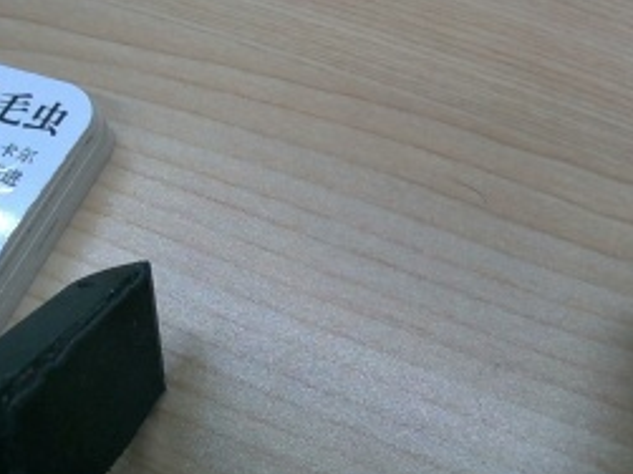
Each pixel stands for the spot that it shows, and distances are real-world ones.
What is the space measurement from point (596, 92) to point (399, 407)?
0.086 m

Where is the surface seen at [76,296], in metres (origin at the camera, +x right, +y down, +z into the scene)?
(-0.032, 0.008, 0.076)

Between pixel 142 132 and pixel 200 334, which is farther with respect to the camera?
pixel 142 132

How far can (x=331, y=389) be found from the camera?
0.314ft

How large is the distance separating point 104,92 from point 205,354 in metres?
0.070

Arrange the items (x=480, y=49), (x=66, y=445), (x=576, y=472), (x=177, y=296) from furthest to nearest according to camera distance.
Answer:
(x=480, y=49), (x=177, y=296), (x=576, y=472), (x=66, y=445)

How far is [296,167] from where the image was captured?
0.119 metres

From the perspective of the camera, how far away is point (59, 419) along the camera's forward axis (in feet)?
0.208

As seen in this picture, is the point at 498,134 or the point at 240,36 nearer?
the point at 498,134

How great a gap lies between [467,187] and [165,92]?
0.240ft

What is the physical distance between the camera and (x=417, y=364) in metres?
0.096

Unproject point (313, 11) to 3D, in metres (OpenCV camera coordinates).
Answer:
(0.000, -0.057, 0.141)

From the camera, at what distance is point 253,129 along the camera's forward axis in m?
0.124

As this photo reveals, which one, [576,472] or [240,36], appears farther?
[240,36]

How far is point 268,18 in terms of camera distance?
14.1cm

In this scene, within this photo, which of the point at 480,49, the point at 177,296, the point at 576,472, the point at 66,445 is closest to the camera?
the point at 66,445

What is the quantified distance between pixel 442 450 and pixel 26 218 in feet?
0.279

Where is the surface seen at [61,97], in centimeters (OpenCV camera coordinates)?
(-5.2, -2.9, 11.8)

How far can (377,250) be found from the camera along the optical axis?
108 millimetres

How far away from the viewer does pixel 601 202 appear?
0.109 metres

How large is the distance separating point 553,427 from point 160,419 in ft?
0.221

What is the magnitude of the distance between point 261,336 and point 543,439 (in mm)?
52

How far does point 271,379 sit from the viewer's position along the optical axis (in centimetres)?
9.8
